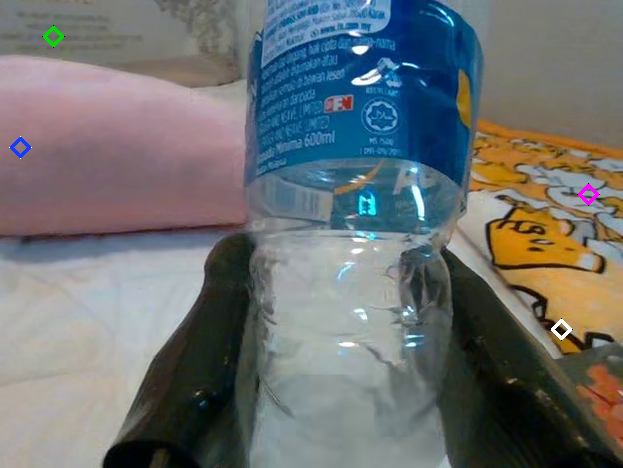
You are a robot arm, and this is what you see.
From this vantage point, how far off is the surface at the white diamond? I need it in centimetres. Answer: 34.2 centimetres
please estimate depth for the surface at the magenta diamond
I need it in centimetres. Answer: 71.9 centimetres
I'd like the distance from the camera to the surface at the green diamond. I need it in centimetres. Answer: 88.9 centimetres
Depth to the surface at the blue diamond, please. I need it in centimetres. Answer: 31.3 centimetres
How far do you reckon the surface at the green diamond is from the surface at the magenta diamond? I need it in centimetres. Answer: 115.6 centimetres
